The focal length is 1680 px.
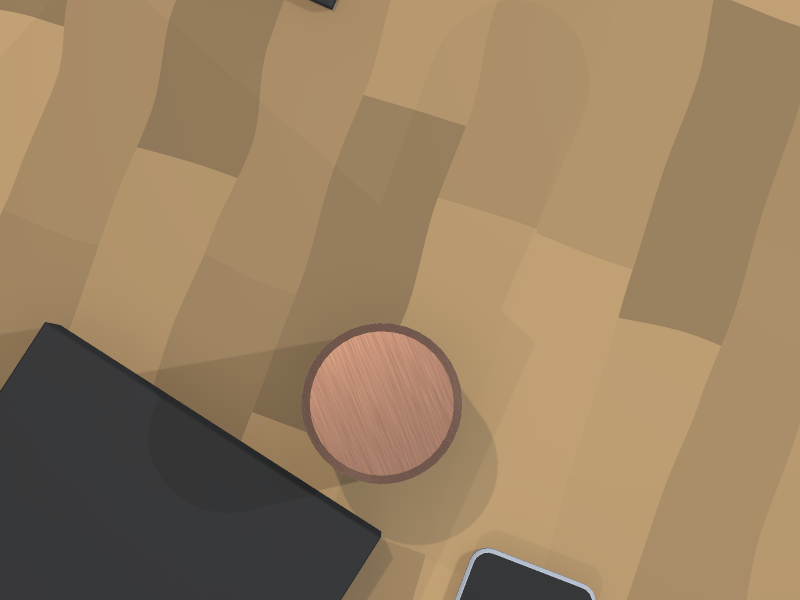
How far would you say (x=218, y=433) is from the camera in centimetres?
83.9

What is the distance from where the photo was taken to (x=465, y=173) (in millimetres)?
886

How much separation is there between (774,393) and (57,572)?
1.243ft

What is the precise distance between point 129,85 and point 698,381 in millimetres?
338

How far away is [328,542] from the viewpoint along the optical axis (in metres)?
0.836

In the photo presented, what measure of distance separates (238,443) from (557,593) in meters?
0.181

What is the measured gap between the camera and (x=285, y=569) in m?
0.835

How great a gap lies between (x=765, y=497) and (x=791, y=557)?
0.034m

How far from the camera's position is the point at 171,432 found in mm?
839

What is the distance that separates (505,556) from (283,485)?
12.3cm

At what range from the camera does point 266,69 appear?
0.889 metres

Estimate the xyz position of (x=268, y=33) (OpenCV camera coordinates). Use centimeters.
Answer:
(-7.0, -14.1, 89.0)

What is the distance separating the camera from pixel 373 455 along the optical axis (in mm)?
768

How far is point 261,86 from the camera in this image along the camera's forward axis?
88.9 cm

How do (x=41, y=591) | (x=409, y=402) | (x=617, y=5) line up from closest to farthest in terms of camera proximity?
(x=409, y=402) → (x=41, y=591) → (x=617, y=5)

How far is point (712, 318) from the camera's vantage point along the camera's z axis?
2.893 feet

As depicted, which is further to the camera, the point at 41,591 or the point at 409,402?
the point at 41,591

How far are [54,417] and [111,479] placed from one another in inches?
1.66

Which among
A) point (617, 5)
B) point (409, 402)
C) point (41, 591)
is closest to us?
point (409, 402)

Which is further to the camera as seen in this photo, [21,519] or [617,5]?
[617,5]

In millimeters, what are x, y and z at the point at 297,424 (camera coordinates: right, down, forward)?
(-54, 65, 879)

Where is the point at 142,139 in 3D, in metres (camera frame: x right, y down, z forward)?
(-0.136, -0.085, 0.887)

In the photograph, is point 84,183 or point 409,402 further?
point 84,183
